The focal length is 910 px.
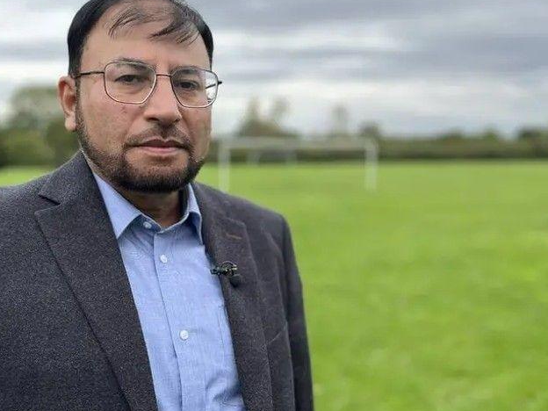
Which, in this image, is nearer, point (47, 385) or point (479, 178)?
point (47, 385)

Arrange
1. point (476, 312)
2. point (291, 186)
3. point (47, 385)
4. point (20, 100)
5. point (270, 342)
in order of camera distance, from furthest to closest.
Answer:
1. point (20, 100)
2. point (291, 186)
3. point (476, 312)
4. point (270, 342)
5. point (47, 385)

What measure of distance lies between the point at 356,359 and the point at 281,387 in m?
6.79

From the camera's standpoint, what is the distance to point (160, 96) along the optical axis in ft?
7.28

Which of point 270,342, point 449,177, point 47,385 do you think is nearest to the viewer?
point 47,385

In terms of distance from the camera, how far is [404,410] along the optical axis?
759 centimetres

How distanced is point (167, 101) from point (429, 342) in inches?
322

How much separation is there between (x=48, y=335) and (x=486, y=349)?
315 inches

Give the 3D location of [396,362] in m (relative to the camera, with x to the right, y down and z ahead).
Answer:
(1.23, 1.58, 9.14)

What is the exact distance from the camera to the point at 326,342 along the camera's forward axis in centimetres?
990

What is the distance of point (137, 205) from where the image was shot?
2.37 meters

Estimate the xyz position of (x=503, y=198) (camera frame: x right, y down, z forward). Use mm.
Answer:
(7949, -228, 31327)

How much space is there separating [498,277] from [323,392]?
7.01 m

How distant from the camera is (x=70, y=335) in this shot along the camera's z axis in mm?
2127

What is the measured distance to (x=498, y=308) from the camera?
11.7 metres

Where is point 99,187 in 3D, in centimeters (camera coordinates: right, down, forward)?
(-45, -5, 237)

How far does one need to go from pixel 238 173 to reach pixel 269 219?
5273cm

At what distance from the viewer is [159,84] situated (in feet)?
7.30

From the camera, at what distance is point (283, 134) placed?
6081 cm

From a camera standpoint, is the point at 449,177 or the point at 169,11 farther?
the point at 449,177

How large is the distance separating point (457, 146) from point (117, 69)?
244 ft

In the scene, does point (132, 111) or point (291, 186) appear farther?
point (291, 186)

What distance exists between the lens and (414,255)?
17222 mm
